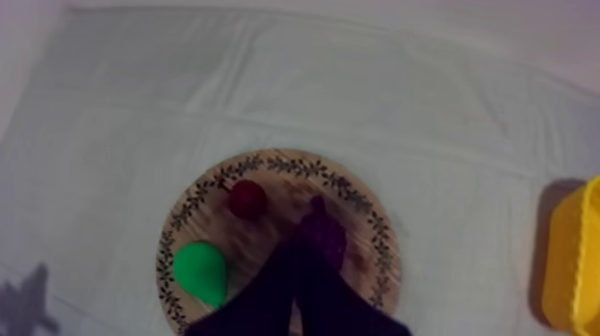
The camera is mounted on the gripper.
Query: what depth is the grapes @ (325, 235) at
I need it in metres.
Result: about 0.369 metres
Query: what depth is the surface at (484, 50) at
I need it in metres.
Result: about 0.489 metres
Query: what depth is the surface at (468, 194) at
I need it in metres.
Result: about 0.428 metres
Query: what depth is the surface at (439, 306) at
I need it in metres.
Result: about 0.387 metres
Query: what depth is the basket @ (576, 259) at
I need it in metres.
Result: about 0.302 metres
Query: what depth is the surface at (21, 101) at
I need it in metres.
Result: about 0.506 metres
